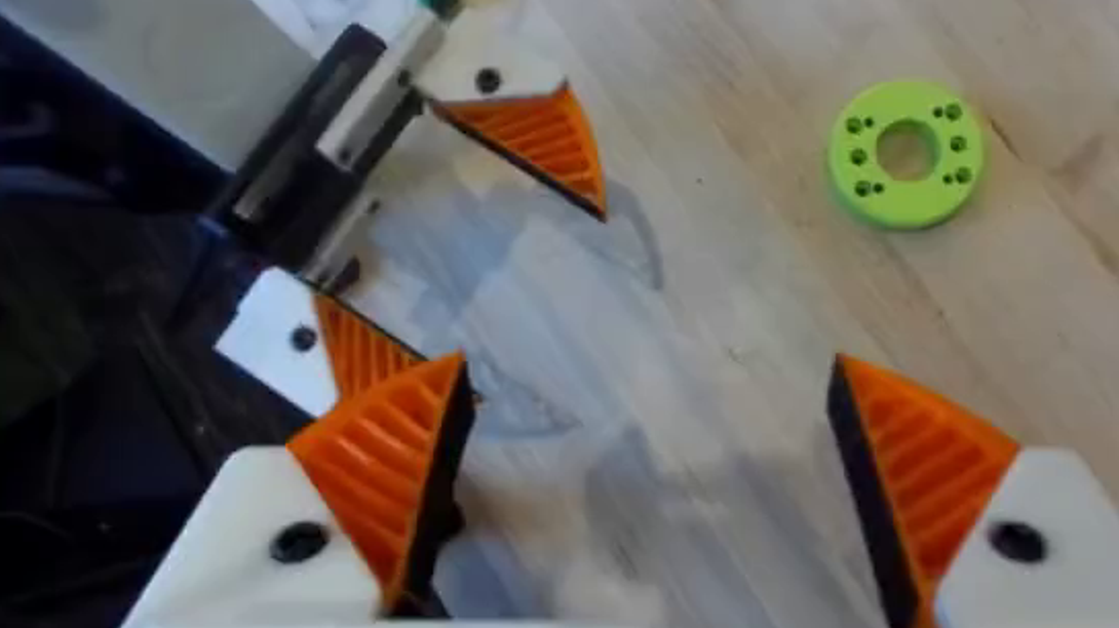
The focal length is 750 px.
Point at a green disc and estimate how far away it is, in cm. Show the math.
Pixel: (902, 105)
Opposite edges: (828, 154), (982, 154)
Apparent size = 982 - 828 = 154 px
Real size ≈ 8.8 cm
Distance = focal length × real size / apparent size = 750 × 8.8 / 154 = 42.9 cm
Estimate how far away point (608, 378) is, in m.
0.469
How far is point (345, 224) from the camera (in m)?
0.325
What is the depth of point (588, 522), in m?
0.465
